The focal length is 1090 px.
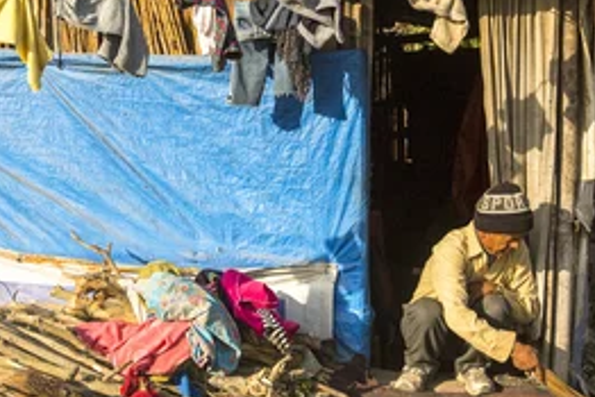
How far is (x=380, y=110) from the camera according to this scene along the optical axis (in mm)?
11267

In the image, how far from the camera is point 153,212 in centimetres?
718

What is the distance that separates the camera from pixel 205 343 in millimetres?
6265

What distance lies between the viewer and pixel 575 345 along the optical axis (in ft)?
23.9

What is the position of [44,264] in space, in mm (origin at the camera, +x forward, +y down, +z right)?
(7263, 448, -1719)

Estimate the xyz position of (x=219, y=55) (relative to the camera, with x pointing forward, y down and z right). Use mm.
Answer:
(6707, -885, -487)

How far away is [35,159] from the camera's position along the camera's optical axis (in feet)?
24.1

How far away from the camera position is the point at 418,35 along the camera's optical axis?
12768 millimetres

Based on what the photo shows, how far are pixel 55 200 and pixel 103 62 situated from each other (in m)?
1.02

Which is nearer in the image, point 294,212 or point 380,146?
point 294,212

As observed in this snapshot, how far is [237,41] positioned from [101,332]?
1959mm

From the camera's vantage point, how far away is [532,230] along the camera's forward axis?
6984 millimetres

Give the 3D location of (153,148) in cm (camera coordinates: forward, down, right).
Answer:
(711, -33, -95)

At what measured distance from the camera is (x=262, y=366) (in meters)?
6.63

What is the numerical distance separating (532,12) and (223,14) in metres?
1.91

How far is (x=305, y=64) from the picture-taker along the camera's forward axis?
21.5 ft

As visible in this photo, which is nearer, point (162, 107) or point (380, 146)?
point (162, 107)

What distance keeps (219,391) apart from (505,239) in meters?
1.93

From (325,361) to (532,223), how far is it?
1545mm

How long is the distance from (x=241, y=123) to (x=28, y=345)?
75.8 inches
